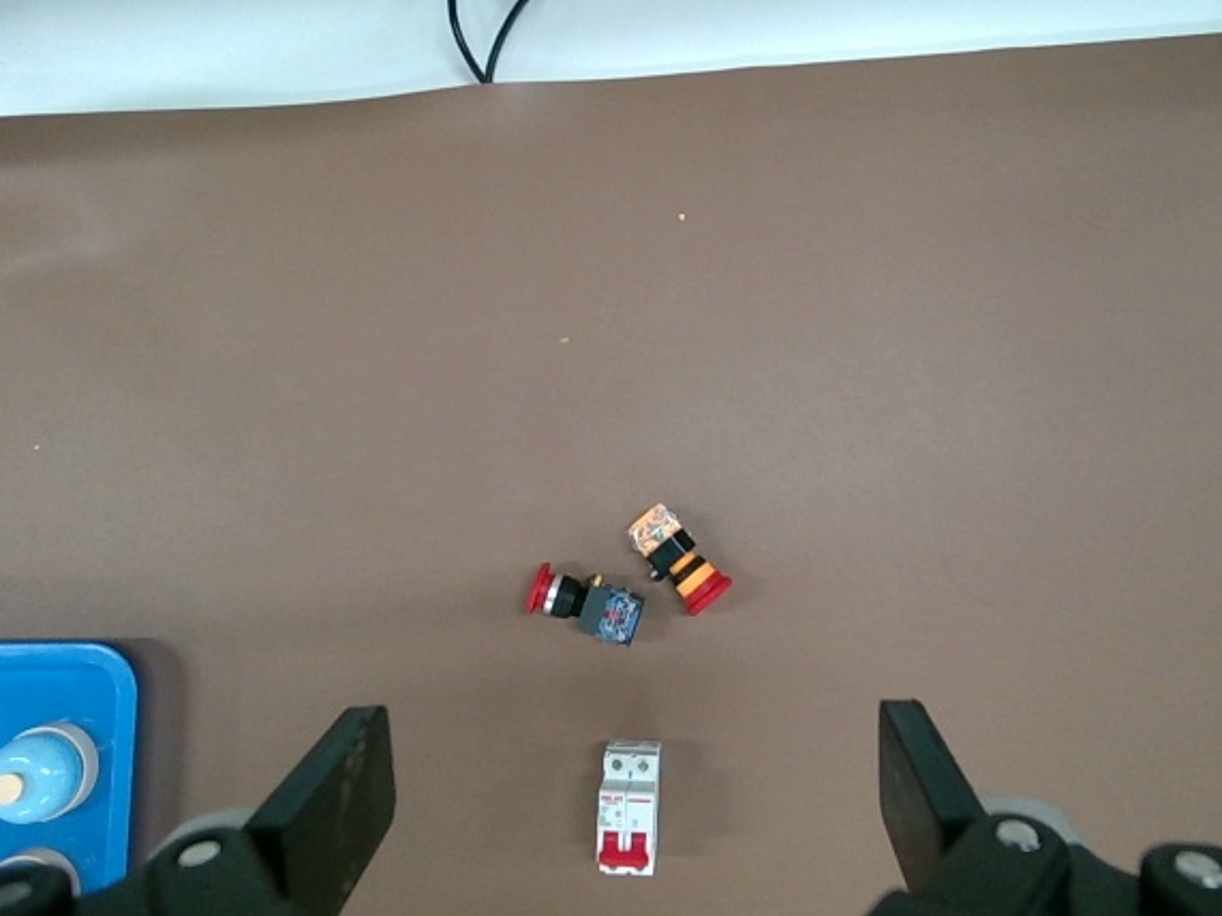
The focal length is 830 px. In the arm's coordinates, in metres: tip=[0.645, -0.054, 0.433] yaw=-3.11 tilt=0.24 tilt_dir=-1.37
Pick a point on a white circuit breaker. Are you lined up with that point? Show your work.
White circuit breaker: pixel (625, 846)
Going straight down, the gripper lands at: (694, 573)
Error right in the image ≈ -0.045 m
Error up in the image ≈ -0.166 m
Image right, in the arm's axes = (cos(yaw), sin(yaw)) = (cos(-3.11), sin(-3.11)) = (-1.000, -0.032)
Image up, in the arm's axes = (-sin(yaw), cos(yaw)) = (0.032, -1.000)
Move = error right * image right + error up * image up = -0.045 * (-1.000, -0.032) + (-0.166) * (0.032, -1.000) = (0.040, 0.167) m
New position = tip + move = (0.645, -0.054) + (0.040, 0.167) = (0.685, 0.113) m
Distance to move = sqrt(0.040^2 + 0.167^2) = 0.172 m
Lined up (within 0.02 m)? 0.172 >= 0.02, so no
